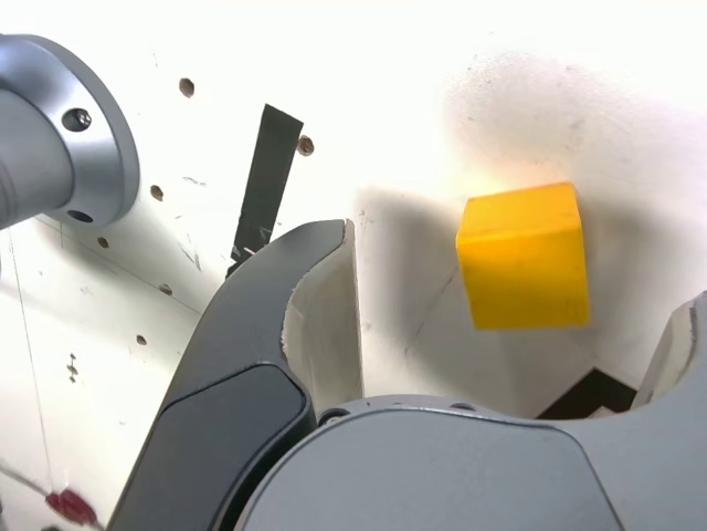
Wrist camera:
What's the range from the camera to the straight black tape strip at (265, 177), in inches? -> 8.4
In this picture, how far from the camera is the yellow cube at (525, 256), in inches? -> 5.7
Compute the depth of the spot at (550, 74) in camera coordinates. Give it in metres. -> 0.151
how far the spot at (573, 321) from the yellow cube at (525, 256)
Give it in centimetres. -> 3.2
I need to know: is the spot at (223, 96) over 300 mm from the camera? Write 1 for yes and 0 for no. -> 0
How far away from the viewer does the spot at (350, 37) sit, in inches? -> 6.6
